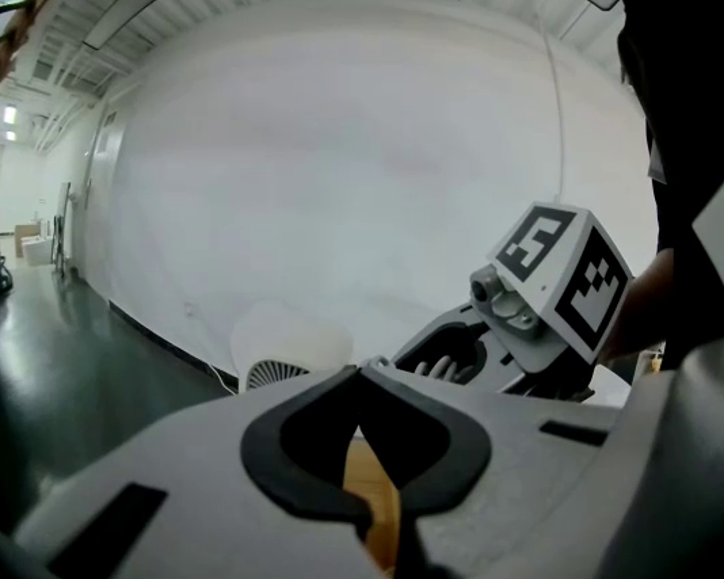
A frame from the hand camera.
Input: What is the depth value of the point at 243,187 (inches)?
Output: 32.3 in
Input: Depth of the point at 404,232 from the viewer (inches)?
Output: 31.1 in
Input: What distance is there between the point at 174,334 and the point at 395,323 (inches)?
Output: 55.9 in
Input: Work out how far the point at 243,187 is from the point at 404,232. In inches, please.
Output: 30.8 in
